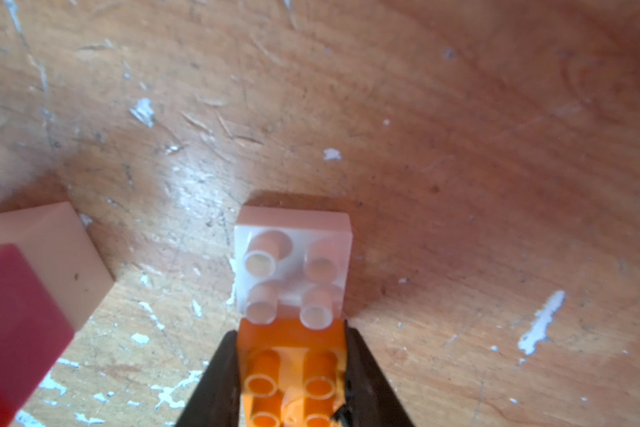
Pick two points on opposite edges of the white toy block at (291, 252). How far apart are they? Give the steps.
True size: about 2.7 cm
Opposite edges: (288, 308), (294, 210)
Apparent size = sqrt((294 - 288)^2 + (308 - 210)^2) = 98 px
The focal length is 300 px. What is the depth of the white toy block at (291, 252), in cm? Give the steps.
Distance from the camera = focal length * true size / apparent size = 300 * 2.7 / 98 = 8.3 cm
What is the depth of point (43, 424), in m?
0.145
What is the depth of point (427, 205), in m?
0.085
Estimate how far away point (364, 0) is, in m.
0.066
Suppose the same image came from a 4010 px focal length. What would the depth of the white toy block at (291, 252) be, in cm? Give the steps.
Distance from the camera = focal length * true size / apparent size = 4010 * 2.7 / 98 = 110.5 cm
